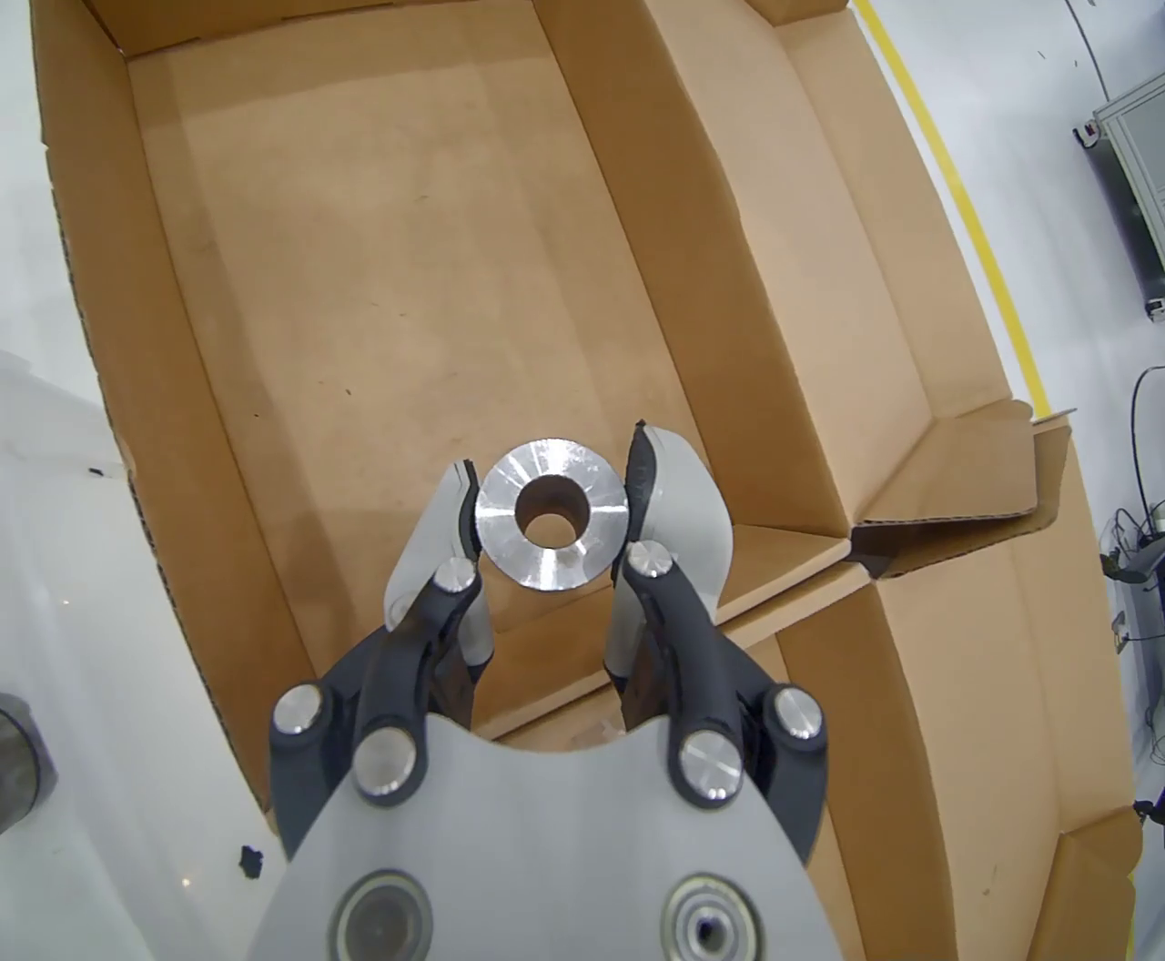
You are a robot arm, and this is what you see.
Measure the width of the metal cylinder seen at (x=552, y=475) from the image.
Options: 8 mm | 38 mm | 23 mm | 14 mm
38 mm
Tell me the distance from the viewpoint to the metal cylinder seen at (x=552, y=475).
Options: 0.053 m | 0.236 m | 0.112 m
0.112 m
